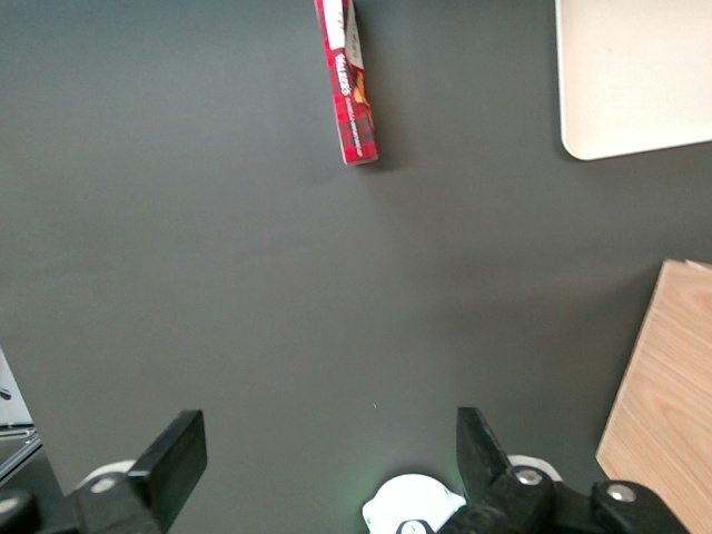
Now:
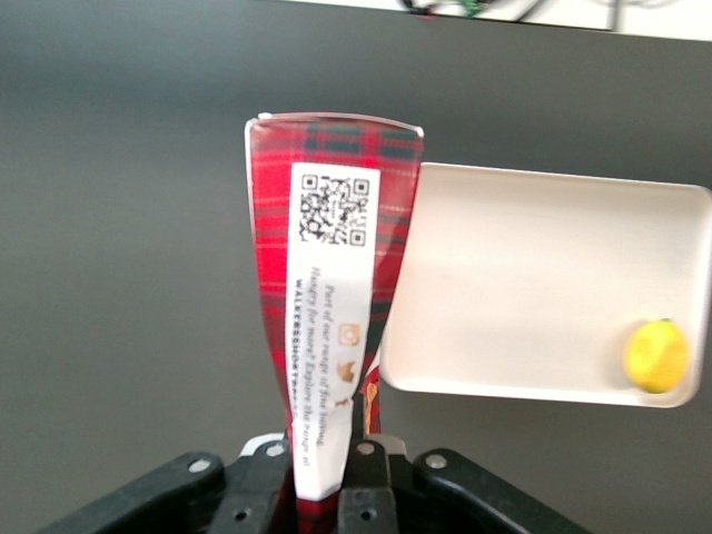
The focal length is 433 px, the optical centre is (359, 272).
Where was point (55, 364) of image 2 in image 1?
[298, 196]
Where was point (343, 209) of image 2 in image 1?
out of view
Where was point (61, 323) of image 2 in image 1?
[295, 162]
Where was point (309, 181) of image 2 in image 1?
out of view
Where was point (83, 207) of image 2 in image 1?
[290, 61]
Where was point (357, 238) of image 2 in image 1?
out of view
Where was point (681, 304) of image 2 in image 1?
out of view
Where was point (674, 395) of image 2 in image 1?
out of view
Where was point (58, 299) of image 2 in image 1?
[288, 144]
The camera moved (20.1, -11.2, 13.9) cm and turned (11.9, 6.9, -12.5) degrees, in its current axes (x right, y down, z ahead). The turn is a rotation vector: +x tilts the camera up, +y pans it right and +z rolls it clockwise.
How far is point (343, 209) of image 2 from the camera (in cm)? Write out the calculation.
Same point in image 1: out of view, so can't triangulate
Depth by eye ~ 9.5 cm
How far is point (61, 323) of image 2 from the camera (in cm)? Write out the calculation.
Same point in image 1: (295, 162)
Lens distortion: small
Corrected for the turn = (295, 162) rotated by (-11.9, -6.9, 12.5) degrees = (259, 236)
Disparity in x = 259 - 61 = 198 px
Pixels from centre = 259 - 359 = -100 px
Depth = (focal length * move right - pixels from centre * move ahead) / disparity = (433 * 20.1 - (-100) * 13.9) / 198 = (8703.3 - (-1390)) / 198 = 10093.3 / 198 = 51.0 cm
